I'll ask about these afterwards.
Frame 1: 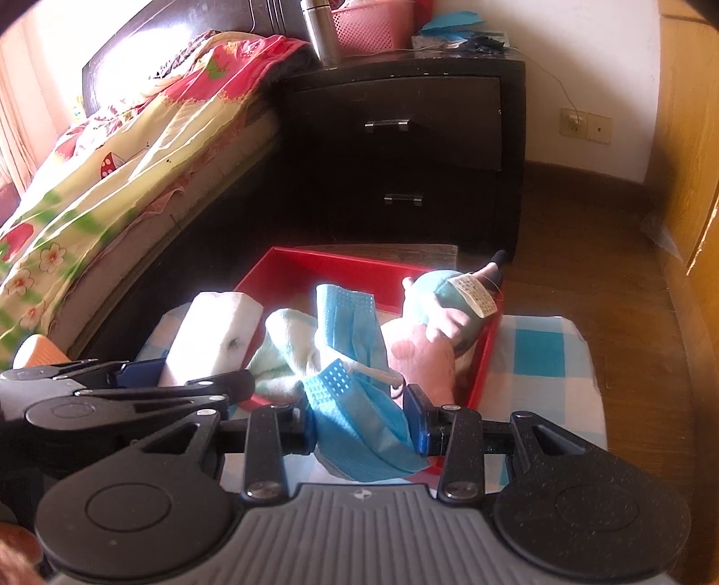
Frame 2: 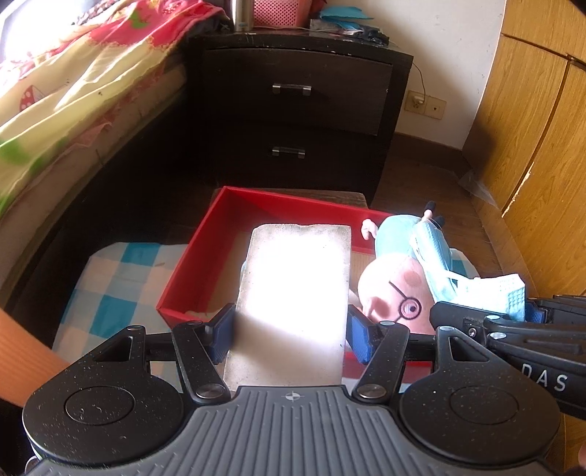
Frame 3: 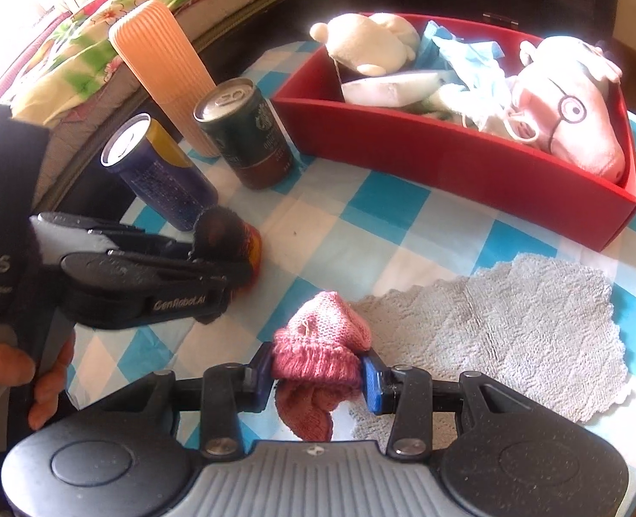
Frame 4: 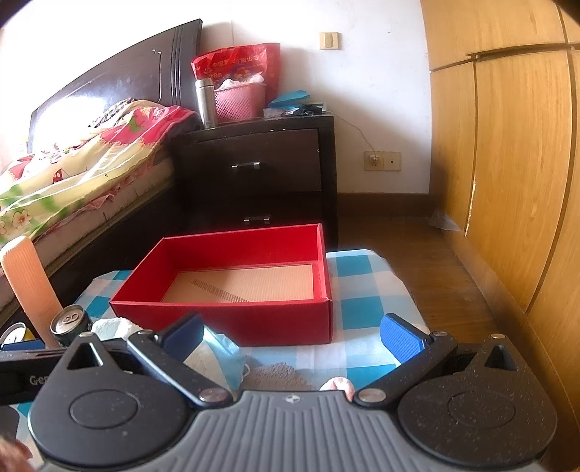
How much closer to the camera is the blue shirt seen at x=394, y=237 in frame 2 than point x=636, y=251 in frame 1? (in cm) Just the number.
43.7

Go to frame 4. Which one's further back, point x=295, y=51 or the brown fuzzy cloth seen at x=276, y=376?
point x=295, y=51

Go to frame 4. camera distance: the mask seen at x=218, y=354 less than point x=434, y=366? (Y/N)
N

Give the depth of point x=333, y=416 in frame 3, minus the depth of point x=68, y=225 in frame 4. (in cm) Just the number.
-24.7

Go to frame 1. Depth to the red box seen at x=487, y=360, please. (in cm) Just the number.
24.9

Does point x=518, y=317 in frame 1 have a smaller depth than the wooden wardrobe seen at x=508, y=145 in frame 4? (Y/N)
Y

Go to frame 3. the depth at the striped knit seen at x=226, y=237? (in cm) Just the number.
19.6

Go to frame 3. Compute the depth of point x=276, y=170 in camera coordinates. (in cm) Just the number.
27.5

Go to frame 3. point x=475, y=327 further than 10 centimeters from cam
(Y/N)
Y

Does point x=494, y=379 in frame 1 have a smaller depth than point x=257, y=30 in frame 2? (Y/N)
Y

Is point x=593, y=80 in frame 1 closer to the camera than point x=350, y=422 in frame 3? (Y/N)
N

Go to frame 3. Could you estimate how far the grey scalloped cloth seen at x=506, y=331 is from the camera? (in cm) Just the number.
17.6

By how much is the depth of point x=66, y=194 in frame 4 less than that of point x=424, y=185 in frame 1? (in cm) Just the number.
25.7

